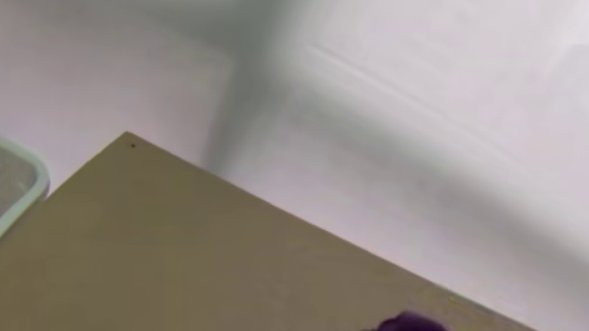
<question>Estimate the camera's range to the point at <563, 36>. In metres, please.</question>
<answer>Estimated at 0.488 metres.</answer>
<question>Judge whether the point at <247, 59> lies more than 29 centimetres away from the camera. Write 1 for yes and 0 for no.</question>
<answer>1</answer>
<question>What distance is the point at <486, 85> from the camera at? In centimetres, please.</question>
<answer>About 54.7 centimetres from the camera.</answer>
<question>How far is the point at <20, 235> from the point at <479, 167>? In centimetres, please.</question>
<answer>approx 60.8 centimetres</answer>
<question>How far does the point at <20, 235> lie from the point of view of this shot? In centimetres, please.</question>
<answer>37.2 centimetres or so.</answer>
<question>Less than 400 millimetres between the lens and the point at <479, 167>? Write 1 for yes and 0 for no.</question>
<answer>0</answer>
